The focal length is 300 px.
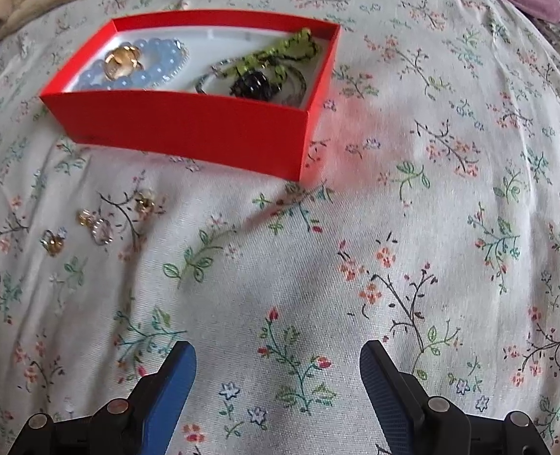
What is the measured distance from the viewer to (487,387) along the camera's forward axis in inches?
5.39

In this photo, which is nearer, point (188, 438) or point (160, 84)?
point (188, 438)

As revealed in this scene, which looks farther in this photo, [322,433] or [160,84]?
[160,84]

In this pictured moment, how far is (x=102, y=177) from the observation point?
7.75 inches

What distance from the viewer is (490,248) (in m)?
0.175

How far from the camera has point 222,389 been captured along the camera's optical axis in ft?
0.481

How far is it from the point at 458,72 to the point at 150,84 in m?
0.289

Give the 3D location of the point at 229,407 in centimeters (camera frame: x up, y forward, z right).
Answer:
(-9.8, 14.2, -2.8)

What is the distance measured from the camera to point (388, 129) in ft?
0.694

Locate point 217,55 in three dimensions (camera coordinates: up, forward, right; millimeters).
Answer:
(131, 195, -46)

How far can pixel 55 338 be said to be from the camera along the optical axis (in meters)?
0.152

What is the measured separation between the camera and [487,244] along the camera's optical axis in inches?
6.92

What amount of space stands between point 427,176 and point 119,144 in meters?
0.230

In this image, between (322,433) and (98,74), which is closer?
(322,433)

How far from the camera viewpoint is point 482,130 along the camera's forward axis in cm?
21.8

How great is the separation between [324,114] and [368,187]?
0.076 meters

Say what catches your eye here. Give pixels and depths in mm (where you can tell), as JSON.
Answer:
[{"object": "clear ring", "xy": [94, 225]}, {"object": "red box", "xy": [191, 123], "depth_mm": 166}, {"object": "pale blue bead bracelet", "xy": [157, 62]}]

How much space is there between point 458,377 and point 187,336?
16.8 centimetres
